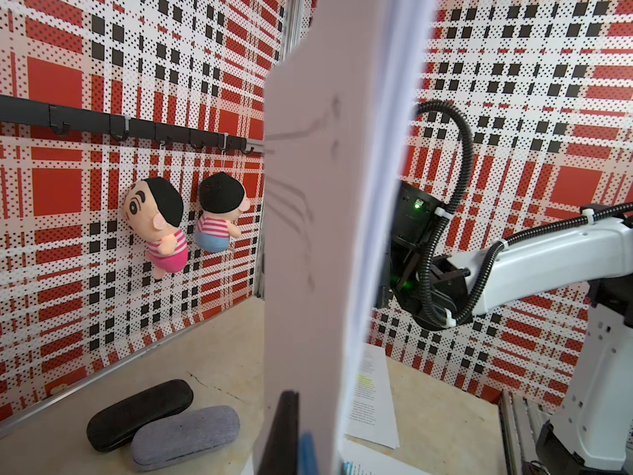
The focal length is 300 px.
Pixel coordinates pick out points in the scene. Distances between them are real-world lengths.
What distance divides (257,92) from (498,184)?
63.5 centimetres

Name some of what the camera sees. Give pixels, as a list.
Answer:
- black glasses case [138, 410]

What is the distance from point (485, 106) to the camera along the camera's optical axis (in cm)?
68.7

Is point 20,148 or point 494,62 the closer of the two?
point 20,148

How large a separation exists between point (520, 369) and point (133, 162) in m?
0.956

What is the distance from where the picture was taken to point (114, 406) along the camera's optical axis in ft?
1.534

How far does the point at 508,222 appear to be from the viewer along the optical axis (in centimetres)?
70.4

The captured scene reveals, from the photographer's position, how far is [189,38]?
0.579 m

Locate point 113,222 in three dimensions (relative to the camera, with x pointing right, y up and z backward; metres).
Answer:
(-0.392, 0.027, -0.550)

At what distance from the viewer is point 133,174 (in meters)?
0.557

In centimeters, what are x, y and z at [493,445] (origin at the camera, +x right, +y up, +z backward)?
(34.1, -37.8, -60.0)

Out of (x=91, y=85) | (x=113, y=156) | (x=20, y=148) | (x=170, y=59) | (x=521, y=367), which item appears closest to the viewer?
(x=20, y=148)

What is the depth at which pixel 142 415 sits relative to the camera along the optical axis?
0.465 metres

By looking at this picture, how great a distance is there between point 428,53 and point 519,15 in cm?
17.4

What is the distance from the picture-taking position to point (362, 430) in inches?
22.37

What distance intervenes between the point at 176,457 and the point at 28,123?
1.569ft

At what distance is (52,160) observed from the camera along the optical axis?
0.434 metres

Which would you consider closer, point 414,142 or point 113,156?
point 113,156
